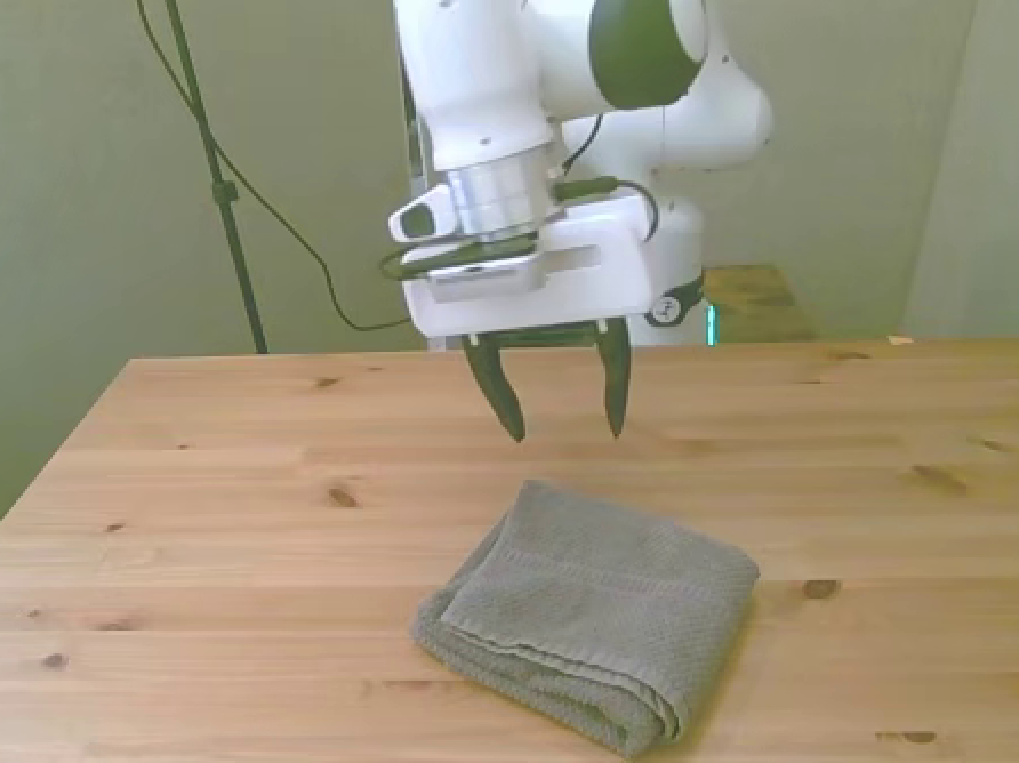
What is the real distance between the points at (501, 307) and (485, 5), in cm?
20.7
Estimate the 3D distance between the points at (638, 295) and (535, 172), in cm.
11.0
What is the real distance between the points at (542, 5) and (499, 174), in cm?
13.1
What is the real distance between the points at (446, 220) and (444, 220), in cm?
0.3
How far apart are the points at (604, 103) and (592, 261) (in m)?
0.12
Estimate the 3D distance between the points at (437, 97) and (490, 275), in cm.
13.3
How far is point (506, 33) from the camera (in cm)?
58.3
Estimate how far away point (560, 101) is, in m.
0.65
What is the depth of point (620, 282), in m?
0.62
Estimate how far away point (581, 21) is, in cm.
60.5
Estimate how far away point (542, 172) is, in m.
0.62
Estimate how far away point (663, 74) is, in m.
0.61
